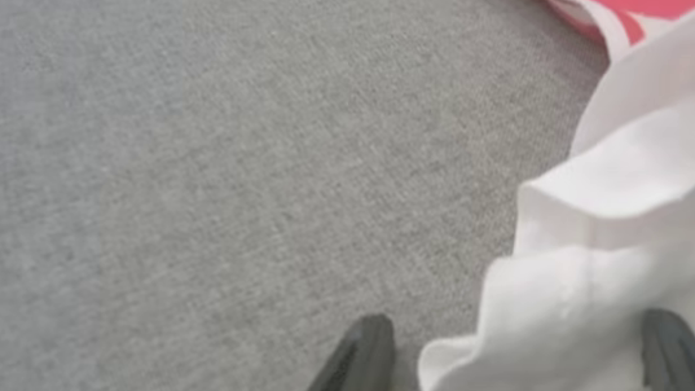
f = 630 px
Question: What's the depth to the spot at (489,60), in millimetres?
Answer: It's roughly 160 mm from the lens.

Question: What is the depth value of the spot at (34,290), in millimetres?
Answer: Roughly 126 mm.

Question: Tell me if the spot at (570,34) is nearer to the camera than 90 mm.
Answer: No

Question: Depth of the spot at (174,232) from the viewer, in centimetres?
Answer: Roughly 13.1 cm.

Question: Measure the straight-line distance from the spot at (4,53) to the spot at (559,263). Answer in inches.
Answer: About 6.2 in apart.

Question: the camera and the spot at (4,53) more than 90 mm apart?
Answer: Yes

